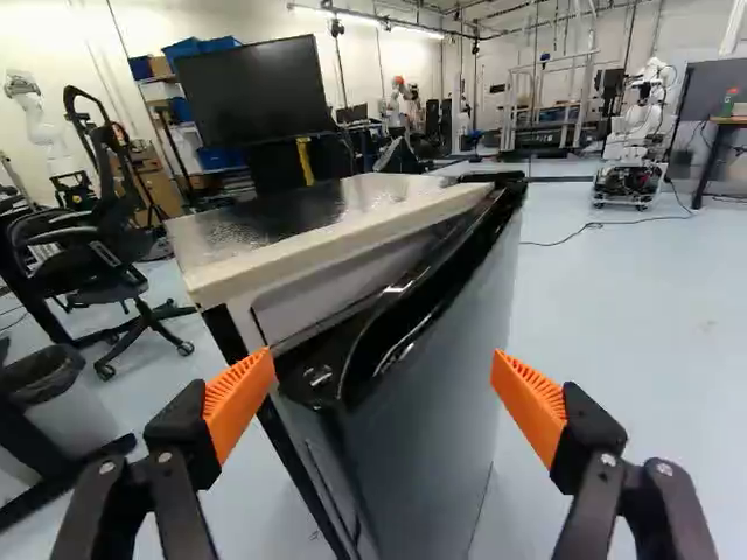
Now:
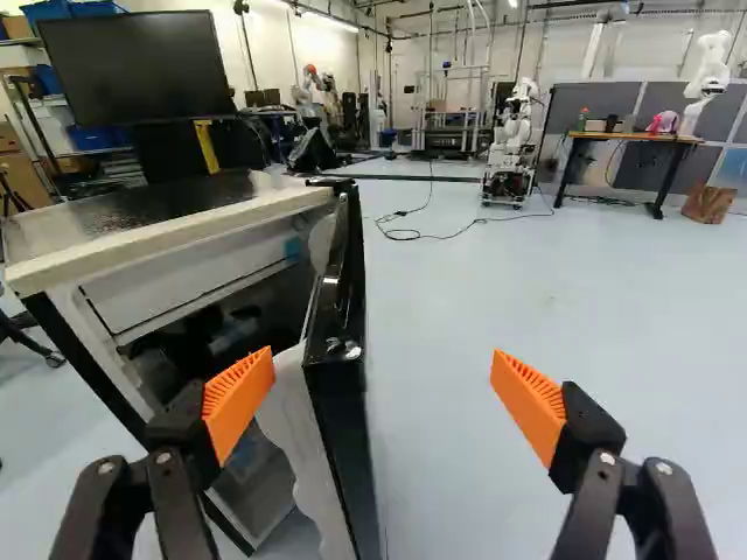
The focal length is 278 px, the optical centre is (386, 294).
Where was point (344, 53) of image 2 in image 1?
[429, 61]
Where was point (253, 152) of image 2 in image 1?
[343, 165]
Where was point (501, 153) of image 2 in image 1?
[621, 145]
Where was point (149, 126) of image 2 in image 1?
[261, 146]
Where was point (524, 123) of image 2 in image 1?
[654, 109]
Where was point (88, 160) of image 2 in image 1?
[212, 178]
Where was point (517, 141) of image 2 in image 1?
[644, 131]
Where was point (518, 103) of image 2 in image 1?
[648, 86]
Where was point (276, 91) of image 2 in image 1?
[363, 106]
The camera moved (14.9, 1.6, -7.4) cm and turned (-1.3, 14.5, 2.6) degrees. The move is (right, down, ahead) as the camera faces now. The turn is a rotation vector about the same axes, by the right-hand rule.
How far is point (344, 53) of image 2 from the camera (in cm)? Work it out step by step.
In image 1: (429, 61)
Lens distortion: small
Without the rotation = (429, 61) rotated by (1.3, -14.5, -2.6) degrees = (347, 50)
Parallax in x = 347 − 344 = 3 px, too small to triangulate
Depth ≈ 723.1 cm
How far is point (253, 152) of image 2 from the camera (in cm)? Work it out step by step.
In image 1: (343, 165)
Lens distortion: small
Without the rotation = (343, 165) rotated by (1.3, -14.5, -2.6) degrees = (259, 151)
Parallax in x = 259 − 253 = 6 px, too small to triangulate
Depth ≈ 398.1 cm
